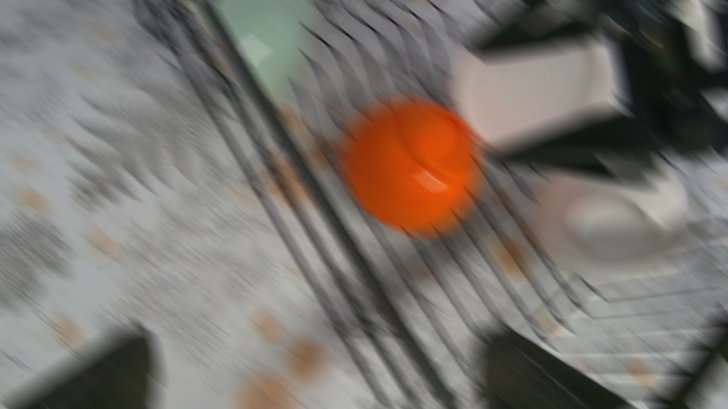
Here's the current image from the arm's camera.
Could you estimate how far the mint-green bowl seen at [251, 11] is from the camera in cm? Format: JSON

{"result_cm": 28.9}

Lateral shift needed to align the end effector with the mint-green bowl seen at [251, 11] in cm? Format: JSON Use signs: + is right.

{"right_cm": -4.0}

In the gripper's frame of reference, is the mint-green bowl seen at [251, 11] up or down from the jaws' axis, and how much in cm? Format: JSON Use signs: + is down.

{"down_cm": -5.1}

